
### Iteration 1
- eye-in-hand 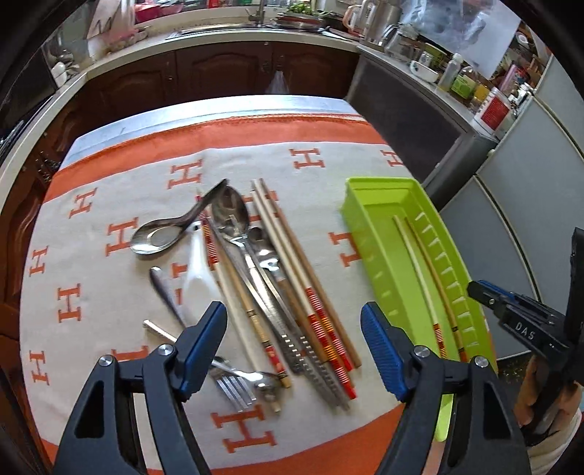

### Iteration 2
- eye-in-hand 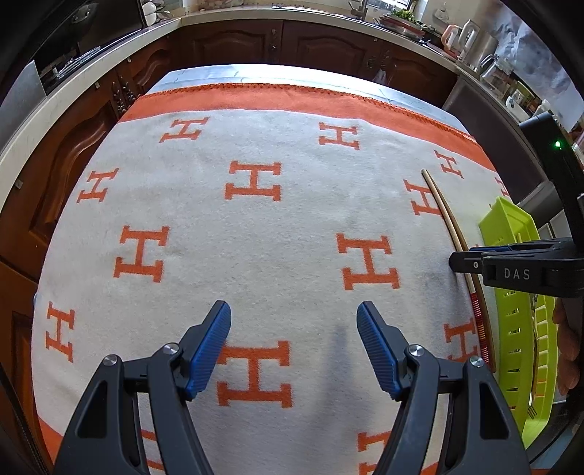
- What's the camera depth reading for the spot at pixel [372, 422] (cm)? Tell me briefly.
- 11.1 cm from the camera.
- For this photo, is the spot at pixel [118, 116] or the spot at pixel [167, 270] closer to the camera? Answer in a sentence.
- The spot at pixel [167, 270] is closer.
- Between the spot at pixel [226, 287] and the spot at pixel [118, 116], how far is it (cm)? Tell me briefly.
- Estimated: 47.1 cm.
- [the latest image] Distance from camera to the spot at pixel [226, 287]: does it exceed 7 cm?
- yes
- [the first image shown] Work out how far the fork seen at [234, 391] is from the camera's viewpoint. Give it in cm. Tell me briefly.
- 16.0 cm or so.
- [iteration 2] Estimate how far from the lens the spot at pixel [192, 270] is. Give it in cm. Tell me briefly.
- 14.3 cm.
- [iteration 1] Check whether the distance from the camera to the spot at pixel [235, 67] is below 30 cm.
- no
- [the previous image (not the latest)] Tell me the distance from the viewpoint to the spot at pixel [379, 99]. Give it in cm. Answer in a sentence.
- The depth is 68.0 cm.
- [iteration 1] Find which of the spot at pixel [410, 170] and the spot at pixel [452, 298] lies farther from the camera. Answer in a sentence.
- It would be the spot at pixel [410, 170].
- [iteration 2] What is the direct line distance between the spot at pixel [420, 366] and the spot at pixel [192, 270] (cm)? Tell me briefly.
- 14.2 cm
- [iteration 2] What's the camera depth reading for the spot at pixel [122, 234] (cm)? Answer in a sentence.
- I'd say 14.6 cm.
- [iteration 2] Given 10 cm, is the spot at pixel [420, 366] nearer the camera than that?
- yes
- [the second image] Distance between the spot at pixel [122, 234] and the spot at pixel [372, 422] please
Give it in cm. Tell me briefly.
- Roughly 23.5 cm.
